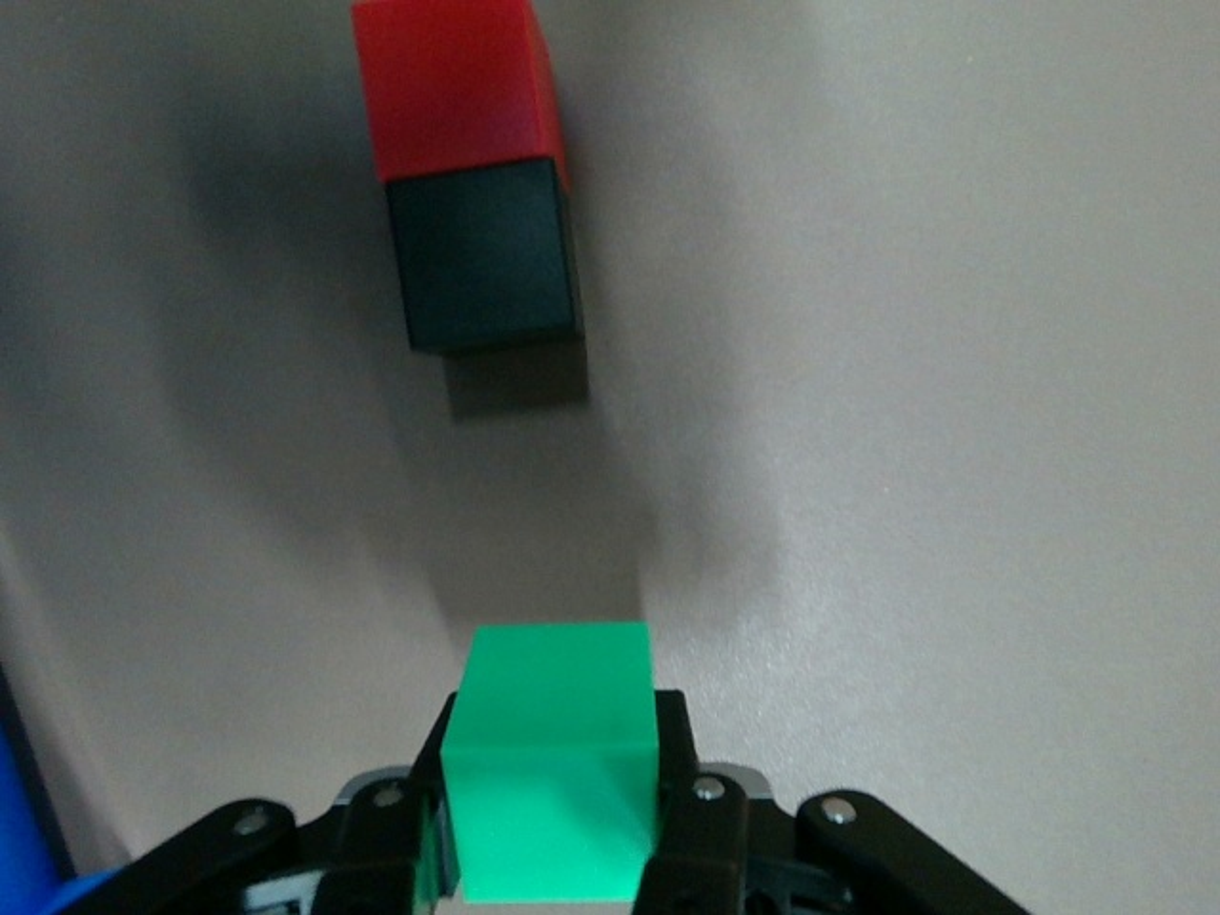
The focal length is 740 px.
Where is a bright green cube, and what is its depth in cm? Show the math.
Position in the image: (548, 752)
Opposite edges: (443, 762), (658, 762)
Size in pixels = 658 − 443 = 215 px
Physical size ≈ 3.3 cm
Distance = focal length × physical size / size in pixels = 740 × 3.3 / 215 = 11.4 cm
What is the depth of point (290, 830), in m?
0.109
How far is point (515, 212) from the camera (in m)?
0.145
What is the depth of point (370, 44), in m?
0.142
